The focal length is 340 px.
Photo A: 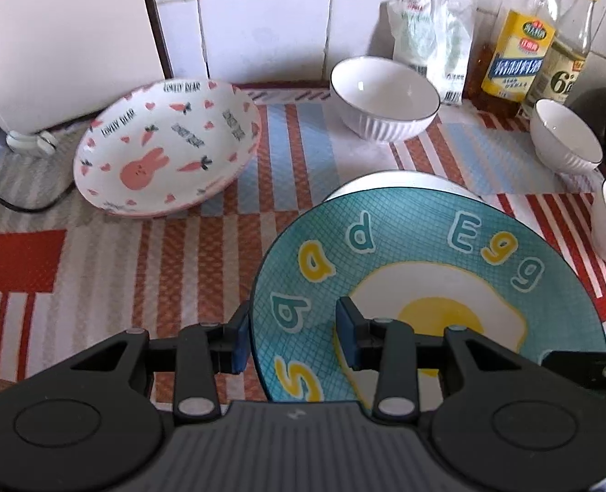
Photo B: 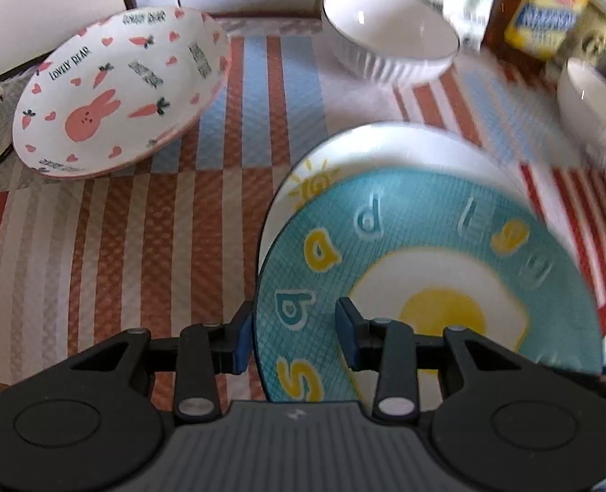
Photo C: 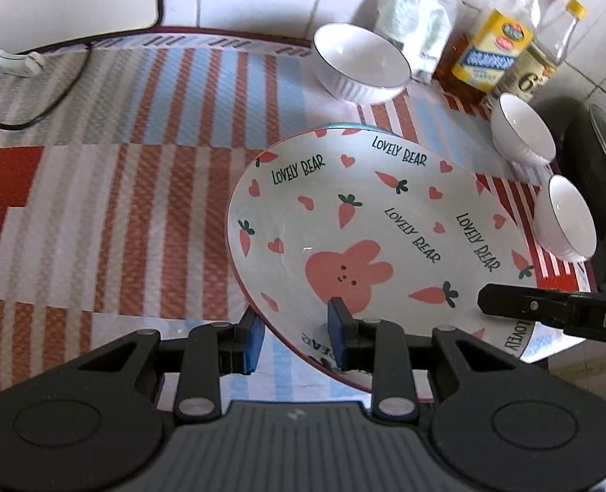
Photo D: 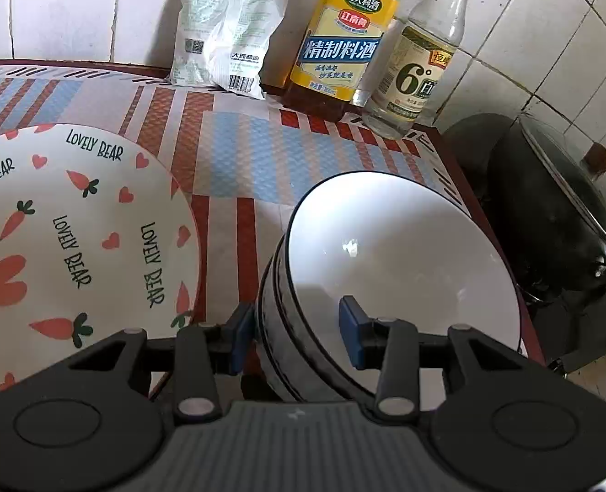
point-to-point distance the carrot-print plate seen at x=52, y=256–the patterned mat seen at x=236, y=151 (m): 0.179
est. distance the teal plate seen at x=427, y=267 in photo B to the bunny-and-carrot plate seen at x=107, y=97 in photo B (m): 0.278
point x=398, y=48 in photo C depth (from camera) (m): 0.371
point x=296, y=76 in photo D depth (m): 0.326
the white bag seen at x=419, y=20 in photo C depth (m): 0.349
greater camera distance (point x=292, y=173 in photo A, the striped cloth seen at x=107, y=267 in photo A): point x=292, y=173 in photo A
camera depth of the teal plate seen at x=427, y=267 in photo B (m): 0.182
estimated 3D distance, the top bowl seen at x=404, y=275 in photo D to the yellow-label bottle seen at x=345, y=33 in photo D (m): 0.246
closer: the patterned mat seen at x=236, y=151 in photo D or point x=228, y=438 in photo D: point x=228, y=438 in photo D
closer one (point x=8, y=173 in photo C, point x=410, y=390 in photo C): point x=410, y=390 in photo C
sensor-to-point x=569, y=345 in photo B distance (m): 0.140
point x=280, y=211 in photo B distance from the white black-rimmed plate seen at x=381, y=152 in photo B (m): 0.085
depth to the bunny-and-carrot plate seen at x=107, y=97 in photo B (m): 0.235
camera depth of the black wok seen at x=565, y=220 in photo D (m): 0.291
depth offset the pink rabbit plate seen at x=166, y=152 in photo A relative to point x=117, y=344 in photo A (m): 0.236
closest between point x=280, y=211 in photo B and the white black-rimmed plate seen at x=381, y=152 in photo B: point x=280, y=211 in photo B
